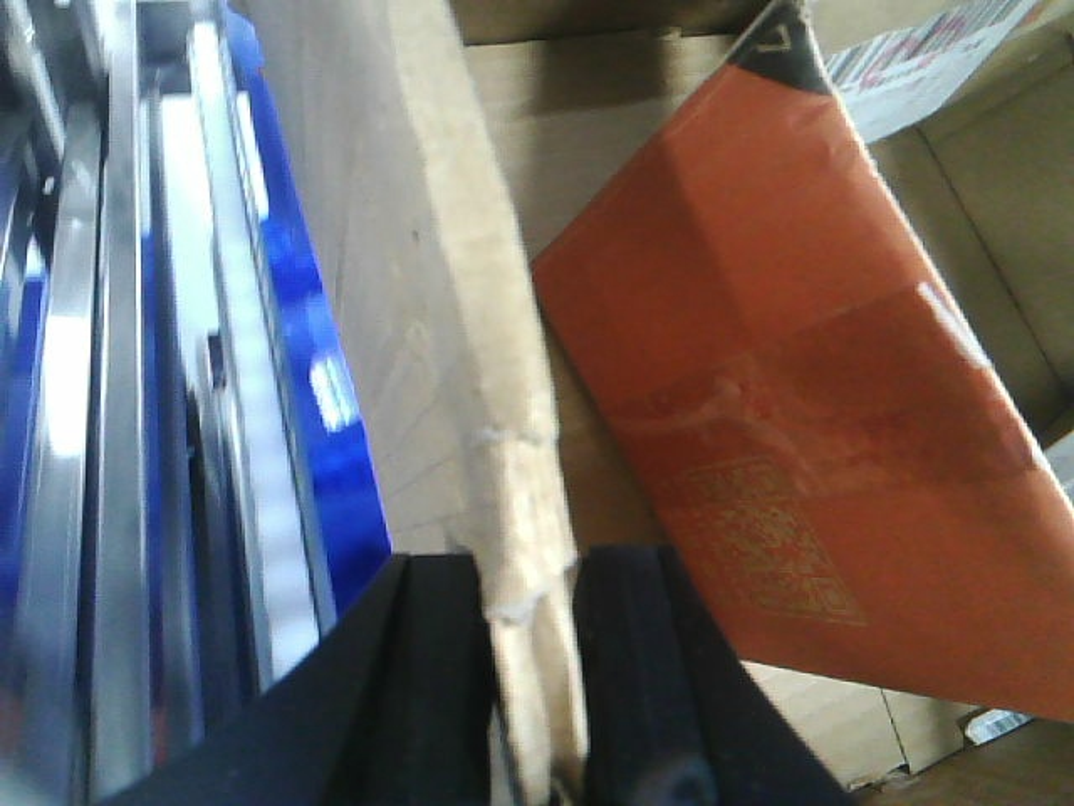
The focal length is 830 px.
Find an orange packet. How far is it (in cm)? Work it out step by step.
Pixel: (789, 371)
Edges: (656, 135), (969, 702)
Apparent size = sqrt((969 - 656)^2 + (702 - 135)^2) = 648 px
True size ≈ 15.1 cm
Distance = focal length * true size / apparent size = 830 * 15.1 / 648 = 19.3 cm
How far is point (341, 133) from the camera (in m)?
0.13
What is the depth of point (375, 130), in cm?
10.8
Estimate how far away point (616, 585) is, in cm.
9.2
